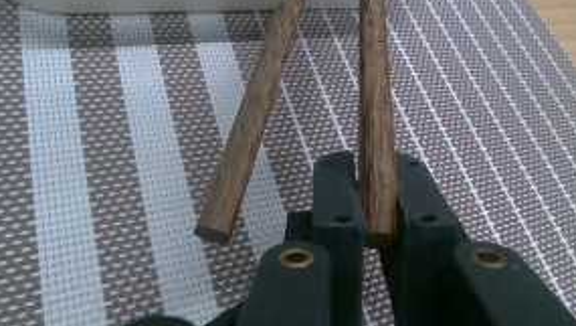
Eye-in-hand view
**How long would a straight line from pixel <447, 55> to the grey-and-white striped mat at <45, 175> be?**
Estimated: 14.1 centimetres.

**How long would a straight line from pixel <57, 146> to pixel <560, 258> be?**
Estimated: 15.0 centimetres.

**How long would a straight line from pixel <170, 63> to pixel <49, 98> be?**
Estimated: 3.3 centimetres.

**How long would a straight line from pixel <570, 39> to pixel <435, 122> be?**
Estimated: 10.7 centimetres.

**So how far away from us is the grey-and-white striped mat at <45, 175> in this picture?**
10.7 centimetres, roughly.

